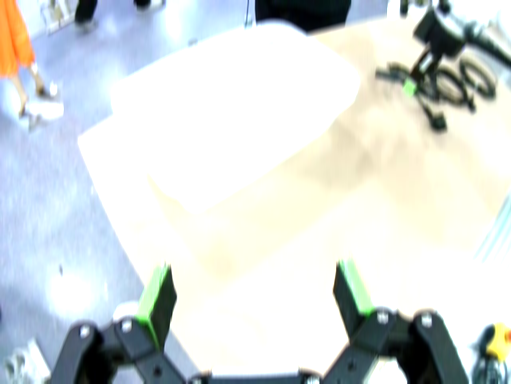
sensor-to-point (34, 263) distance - 118 cm
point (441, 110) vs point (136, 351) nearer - point (136, 351)
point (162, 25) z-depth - 204 cm
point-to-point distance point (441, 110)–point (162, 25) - 226 cm
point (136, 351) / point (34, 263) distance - 160 cm
